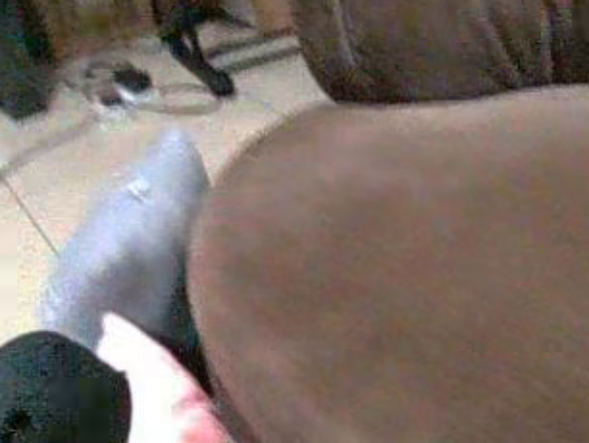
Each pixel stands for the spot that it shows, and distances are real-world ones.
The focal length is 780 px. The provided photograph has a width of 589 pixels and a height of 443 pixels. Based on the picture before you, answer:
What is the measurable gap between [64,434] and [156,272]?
0.513 meters

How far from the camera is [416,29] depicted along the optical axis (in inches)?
26.77

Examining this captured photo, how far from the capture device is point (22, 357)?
0.286ft

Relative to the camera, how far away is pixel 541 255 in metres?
0.435

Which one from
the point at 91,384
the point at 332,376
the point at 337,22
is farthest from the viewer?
the point at 337,22

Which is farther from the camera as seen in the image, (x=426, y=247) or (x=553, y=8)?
(x=553, y=8)

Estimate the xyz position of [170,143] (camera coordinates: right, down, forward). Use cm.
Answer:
(-11.4, -7.0, 74.3)

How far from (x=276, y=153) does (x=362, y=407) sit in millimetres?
298

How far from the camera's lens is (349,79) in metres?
0.711

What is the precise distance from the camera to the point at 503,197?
0.488 meters

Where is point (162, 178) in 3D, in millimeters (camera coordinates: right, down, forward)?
(-110, -35, 666)

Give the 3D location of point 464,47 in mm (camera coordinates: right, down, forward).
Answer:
(148, -149, 692)

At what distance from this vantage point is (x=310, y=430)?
39.8cm

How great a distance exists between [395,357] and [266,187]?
0.217m

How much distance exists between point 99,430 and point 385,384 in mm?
318

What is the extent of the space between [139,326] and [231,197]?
119 mm

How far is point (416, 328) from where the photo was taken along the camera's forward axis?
41.3 cm

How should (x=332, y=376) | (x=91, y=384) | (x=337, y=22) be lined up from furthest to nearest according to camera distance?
1. (x=337, y=22)
2. (x=332, y=376)
3. (x=91, y=384)

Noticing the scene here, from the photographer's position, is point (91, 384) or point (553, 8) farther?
point (553, 8)

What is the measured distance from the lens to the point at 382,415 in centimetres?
38.1

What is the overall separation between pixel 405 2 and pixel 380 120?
4.05 inches

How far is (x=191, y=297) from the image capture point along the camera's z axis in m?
0.538
